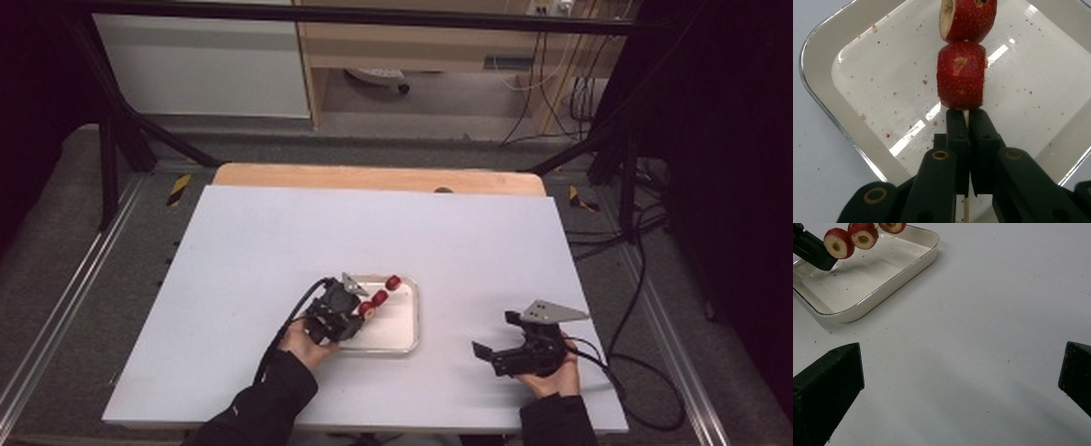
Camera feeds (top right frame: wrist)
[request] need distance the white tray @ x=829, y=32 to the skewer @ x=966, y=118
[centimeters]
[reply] Estimated: 9.5 centimeters.
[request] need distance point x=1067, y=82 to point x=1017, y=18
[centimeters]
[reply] Estimated: 5.3 centimeters.
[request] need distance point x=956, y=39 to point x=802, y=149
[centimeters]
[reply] Estimated: 10.7 centimeters.
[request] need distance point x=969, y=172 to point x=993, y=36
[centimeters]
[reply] Estimated: 9.0 centimeters.
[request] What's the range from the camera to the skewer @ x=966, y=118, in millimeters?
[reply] Around 94 millimeters.
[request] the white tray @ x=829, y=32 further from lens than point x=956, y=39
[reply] yep
